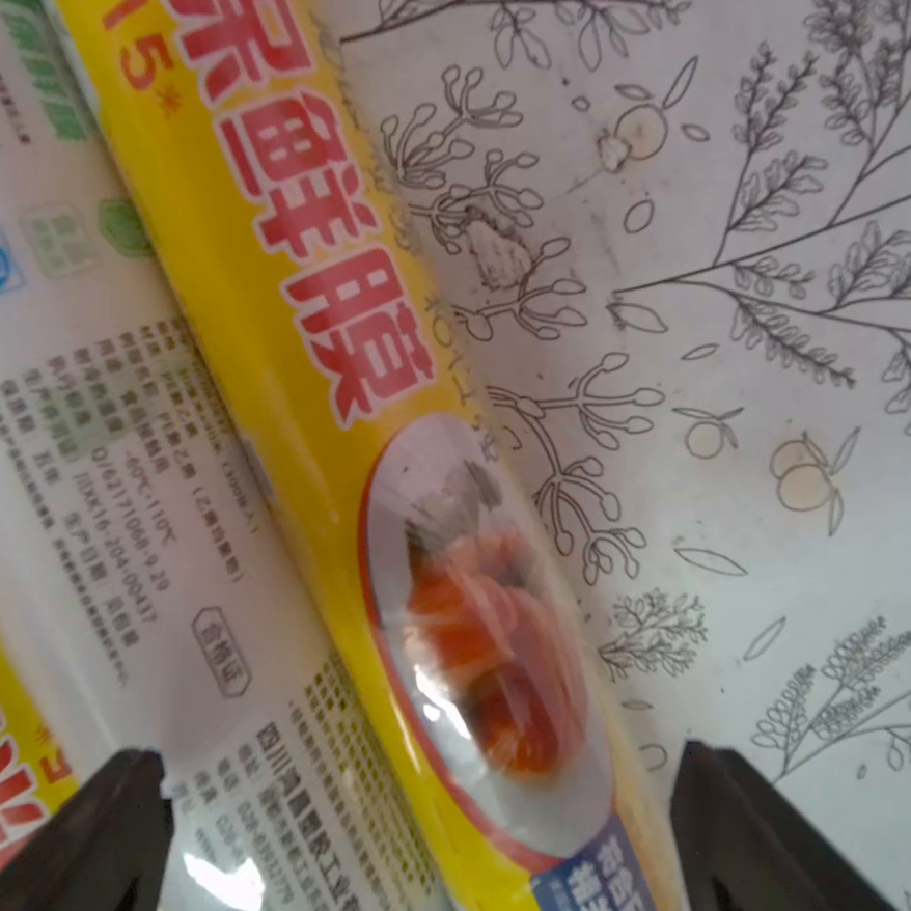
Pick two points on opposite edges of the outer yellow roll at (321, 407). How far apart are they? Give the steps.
Real size ~ 3.5 cm
Edge pixels: (249, 440), (453, 349)
Size in the image = sqrt((453 - 249)**2 + (440 - 349)**2) = 223 px
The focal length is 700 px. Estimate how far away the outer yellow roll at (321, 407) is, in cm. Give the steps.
Distance = focal length * real size / size in the image = 700 * 3.5 / 223 = 11.0 cm
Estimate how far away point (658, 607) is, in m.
0.142
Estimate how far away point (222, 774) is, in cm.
11.0
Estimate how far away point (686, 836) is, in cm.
9.6
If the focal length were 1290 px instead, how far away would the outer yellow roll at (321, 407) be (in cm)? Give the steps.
Distance = focal length * real size / size in the image = 1290 * 3.5 / 223 = 20.2 cm
